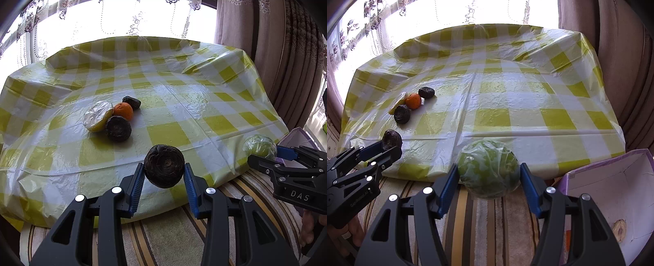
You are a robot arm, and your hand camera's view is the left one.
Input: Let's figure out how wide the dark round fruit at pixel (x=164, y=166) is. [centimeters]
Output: 4
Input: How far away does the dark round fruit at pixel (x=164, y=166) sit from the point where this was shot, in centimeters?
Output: 11
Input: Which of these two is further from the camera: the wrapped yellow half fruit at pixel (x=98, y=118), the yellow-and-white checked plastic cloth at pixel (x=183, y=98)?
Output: yellow-and-white checked plastic cloth
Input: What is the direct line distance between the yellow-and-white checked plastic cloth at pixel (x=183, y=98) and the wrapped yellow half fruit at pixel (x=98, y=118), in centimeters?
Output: 21
